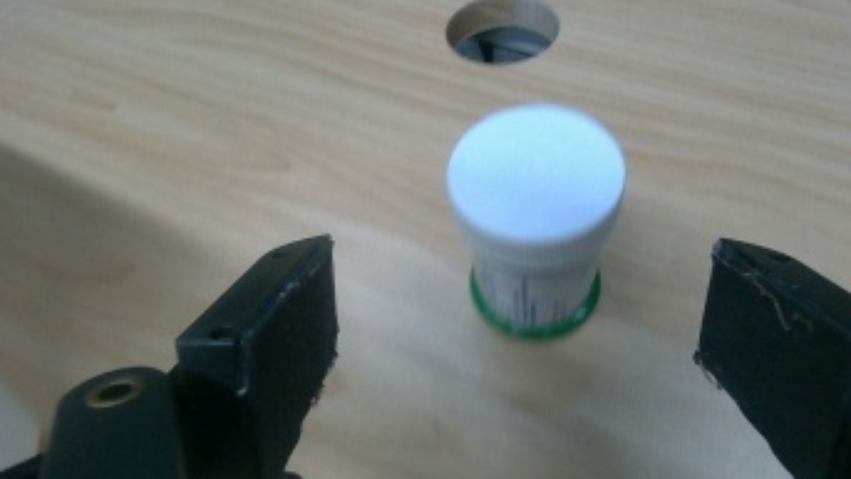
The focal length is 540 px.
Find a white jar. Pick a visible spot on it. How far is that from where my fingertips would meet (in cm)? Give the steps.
Where the fingertips would meet: pixel (508, 279), depth ~ 11.2 cm
White jar: pixel (537, 217), depth ~ 11.6 cm
Ahead = object depth - fingertip depth = 11.6 - 11.2 = 0.4 cm
Right of the fingertips ~ 0.7 cm
Down from the fingertips ~ -1.3 cm
Distance = sqrt(ahead**2 + right**2 + down**2) = sqrt(0.4**2 + 0.7**2 + (-1.3)**2) = 1.5 cm
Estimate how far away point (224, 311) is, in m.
0.072
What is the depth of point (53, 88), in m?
0.250
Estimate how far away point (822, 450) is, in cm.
7.2
